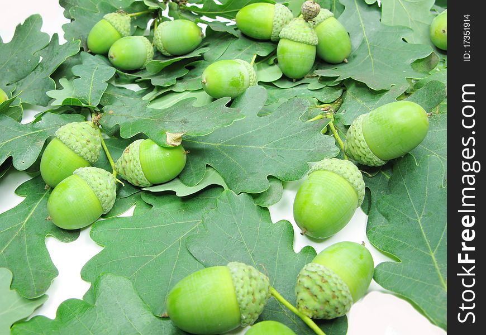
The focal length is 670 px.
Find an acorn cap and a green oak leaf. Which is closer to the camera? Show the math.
Acorn cap: at (249, 291), depth ~ 17.2 cm
Green oak leaf: at (258, 146), depth ~ 21.8 cm
Depths: 17.2 < 21.8
Closer to the camera: acorn cap
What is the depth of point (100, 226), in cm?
20.5
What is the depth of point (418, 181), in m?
0.20
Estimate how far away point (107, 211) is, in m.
0.21
